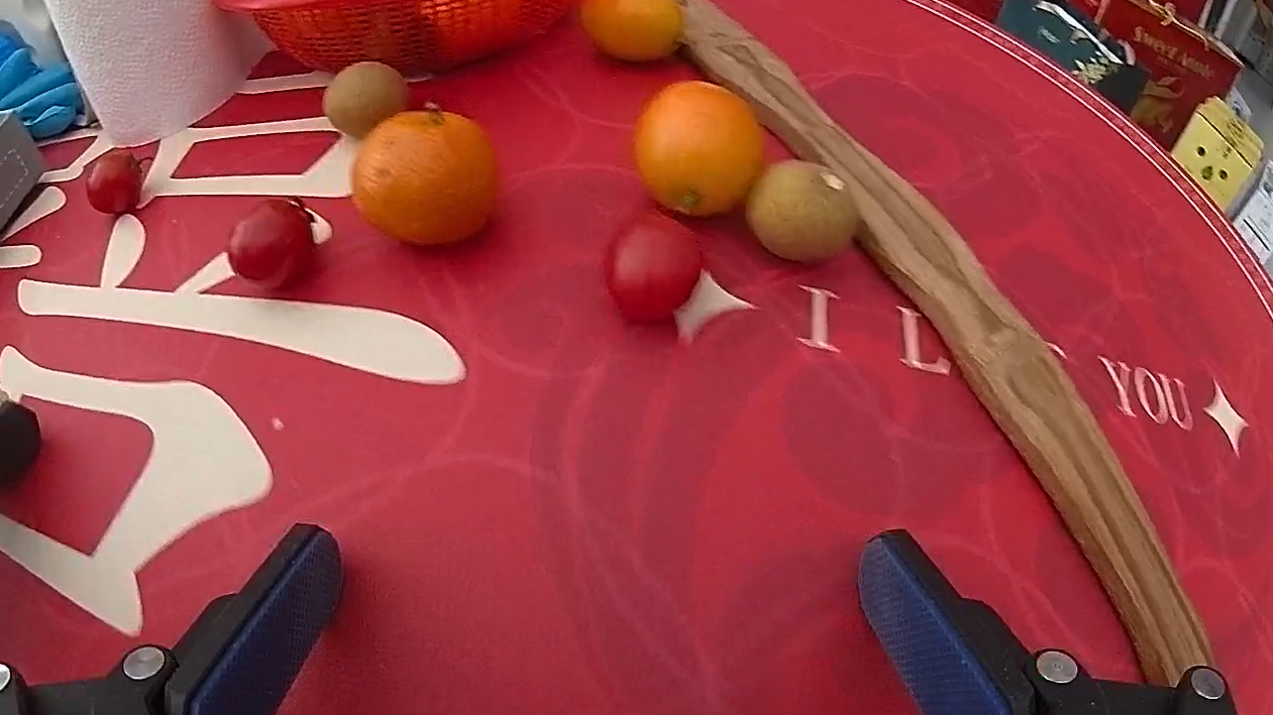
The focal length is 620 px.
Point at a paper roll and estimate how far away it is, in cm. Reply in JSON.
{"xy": [155, 56], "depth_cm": 17.3}
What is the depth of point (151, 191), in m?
0.18
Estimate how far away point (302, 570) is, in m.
0.09
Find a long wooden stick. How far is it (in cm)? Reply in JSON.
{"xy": [1020, 379], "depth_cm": 12.5}
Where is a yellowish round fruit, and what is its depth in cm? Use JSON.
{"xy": [801, 207], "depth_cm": 13.8}
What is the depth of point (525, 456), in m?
0.12
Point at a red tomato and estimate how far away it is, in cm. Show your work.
Location: (654, 257)
Edges: (617, 305), (686, 228)
Size in the image = √((686 − 617)² + (305 − 228)²) = 103 px
Physical size ≈ 2.3 cm
Distance from the camera = focal length × physical size / size in the image = 620 × 2.3 / 103 = 13.8 cm
